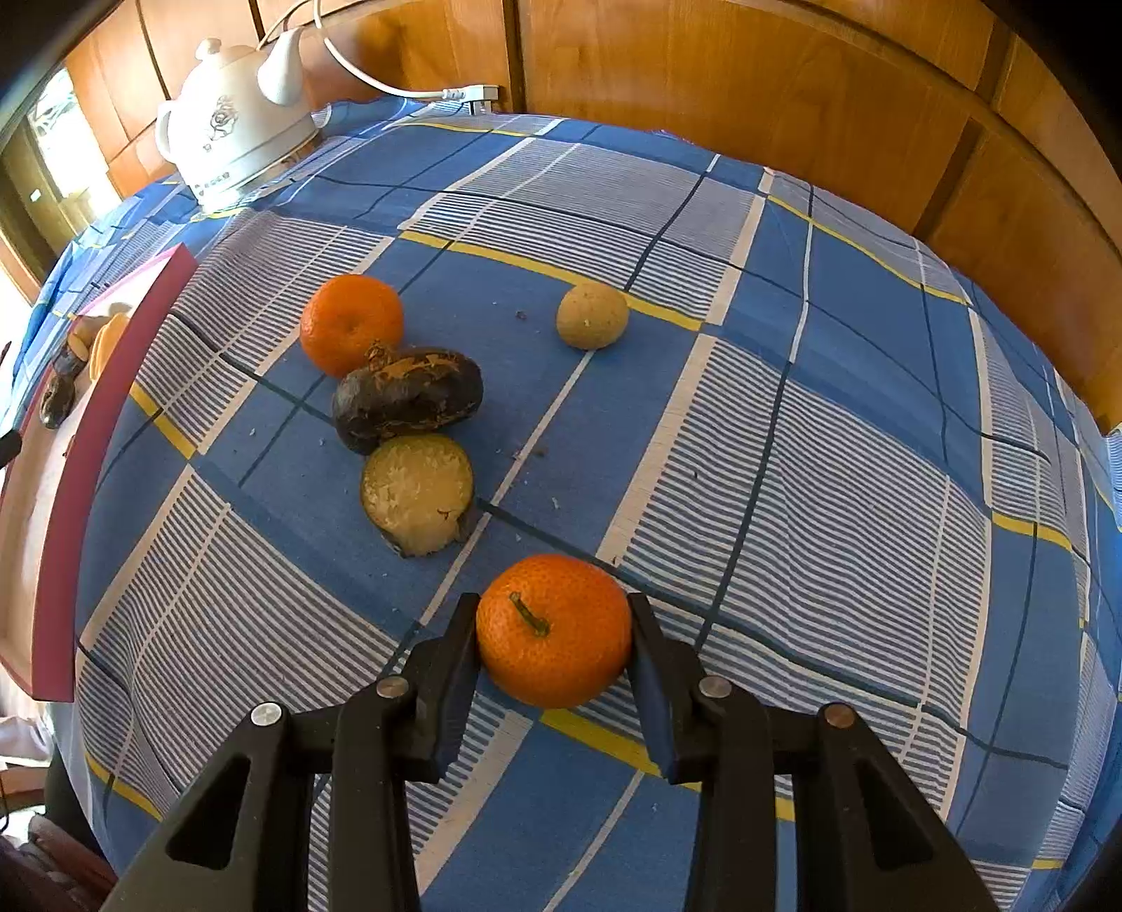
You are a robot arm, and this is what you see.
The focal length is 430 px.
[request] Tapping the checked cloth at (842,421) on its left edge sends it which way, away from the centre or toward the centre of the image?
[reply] away from the centre
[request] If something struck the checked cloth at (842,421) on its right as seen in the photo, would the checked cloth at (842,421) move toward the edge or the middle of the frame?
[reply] the middle
